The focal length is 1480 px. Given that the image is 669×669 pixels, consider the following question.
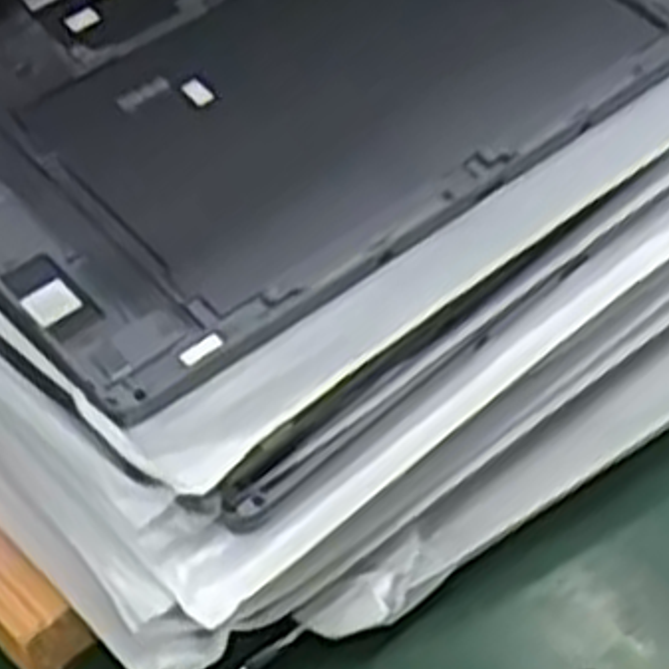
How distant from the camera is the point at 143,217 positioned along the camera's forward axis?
393mm

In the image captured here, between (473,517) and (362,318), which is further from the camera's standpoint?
(473,517)

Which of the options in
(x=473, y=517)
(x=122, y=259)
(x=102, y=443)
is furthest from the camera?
(x=473, y=517)

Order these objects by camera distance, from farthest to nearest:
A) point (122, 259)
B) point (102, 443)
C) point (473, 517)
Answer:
point (473, 517)
point (122, 259)
point (102, 443)

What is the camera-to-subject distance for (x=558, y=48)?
0.45 metres

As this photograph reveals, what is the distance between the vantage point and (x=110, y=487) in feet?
1.17

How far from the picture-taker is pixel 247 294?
381 mm

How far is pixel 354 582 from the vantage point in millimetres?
411

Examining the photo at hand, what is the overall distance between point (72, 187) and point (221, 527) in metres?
0.10

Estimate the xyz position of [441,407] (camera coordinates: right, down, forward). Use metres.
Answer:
(0.028, 0.019, 0.393)

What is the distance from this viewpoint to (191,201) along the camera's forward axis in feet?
1.31

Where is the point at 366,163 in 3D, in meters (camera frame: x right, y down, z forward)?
(0.009, -0.047, 0.413)

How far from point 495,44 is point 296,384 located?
145 mm

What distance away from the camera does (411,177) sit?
0.41 m

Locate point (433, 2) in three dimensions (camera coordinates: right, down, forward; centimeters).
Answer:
(3.0, -10.2, 46.3)

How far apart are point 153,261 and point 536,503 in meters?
0.14

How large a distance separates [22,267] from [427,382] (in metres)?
0.11

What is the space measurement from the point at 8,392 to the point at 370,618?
0.12m

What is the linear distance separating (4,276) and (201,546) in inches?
3.51

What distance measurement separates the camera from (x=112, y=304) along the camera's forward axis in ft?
1.23

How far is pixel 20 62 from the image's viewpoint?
423 mm

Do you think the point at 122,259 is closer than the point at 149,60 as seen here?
Yes

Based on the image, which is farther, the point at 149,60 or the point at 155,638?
the point at 149,60
